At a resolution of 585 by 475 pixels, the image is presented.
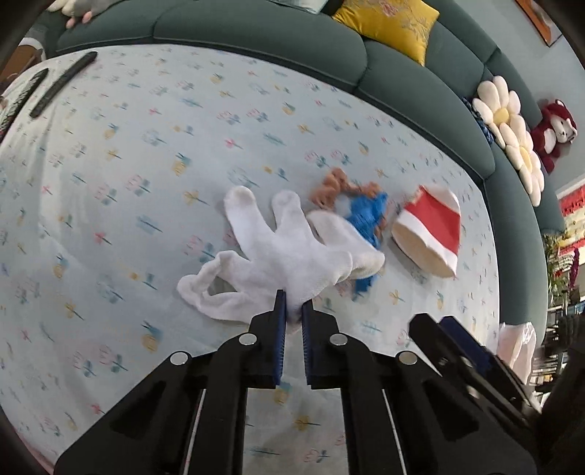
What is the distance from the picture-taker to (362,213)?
0.546 ft

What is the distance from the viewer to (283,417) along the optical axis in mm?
126

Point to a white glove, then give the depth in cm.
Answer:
[288,251], 13.9 cm

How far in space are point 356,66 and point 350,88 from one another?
0.254 ft

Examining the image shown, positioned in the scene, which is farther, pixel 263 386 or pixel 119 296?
pixel 119 296

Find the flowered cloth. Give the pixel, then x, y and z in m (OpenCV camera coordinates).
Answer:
(128,154), at (-0.146, -0.074, 0.150)

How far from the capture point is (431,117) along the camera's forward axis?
0.565m

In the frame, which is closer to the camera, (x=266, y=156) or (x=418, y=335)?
(x=418, y=335)

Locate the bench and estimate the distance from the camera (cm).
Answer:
(109, 227), 12.9 cm

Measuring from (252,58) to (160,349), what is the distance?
1.171 feet

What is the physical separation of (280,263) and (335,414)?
13.3 centimetres

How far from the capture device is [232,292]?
0.137 metres

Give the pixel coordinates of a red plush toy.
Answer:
(551,135)

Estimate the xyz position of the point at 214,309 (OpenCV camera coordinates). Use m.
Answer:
(-0.051, 0.047, 0.135)

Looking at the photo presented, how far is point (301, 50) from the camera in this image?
0.475 m

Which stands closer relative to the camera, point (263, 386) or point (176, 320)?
point (263, 386)

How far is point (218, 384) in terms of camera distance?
5.2cm

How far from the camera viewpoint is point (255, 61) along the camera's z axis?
0.244 m

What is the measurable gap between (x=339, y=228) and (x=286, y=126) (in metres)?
0.130

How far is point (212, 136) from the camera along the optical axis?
0.182m

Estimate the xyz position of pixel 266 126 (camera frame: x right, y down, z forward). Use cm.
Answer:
(-2.6, -11.1, 20.6)
